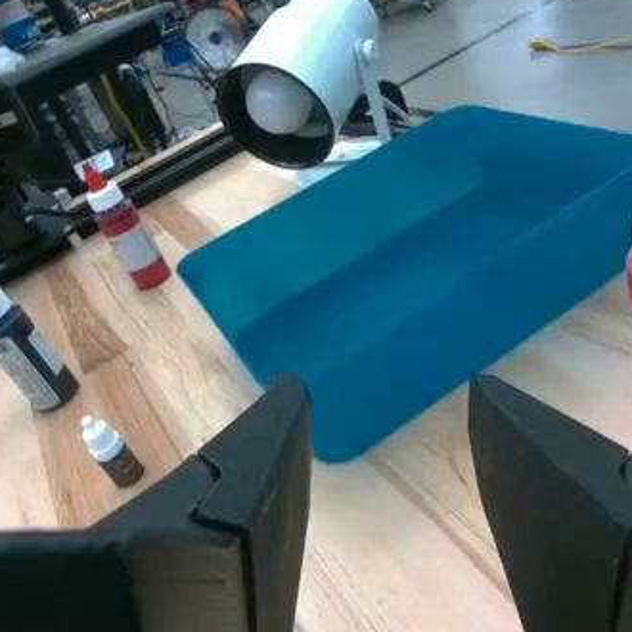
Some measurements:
Measured across, the blue rectangular tray comes to 26.2 cm.
